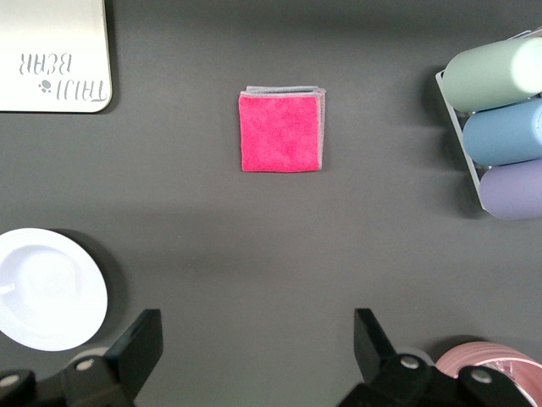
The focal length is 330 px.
- Am I right that the cloth is wider than 0.3 metres? Answer yes or no.
- no
- Please report the distance between the lens and the cloth. [m]
- 0.48 metres
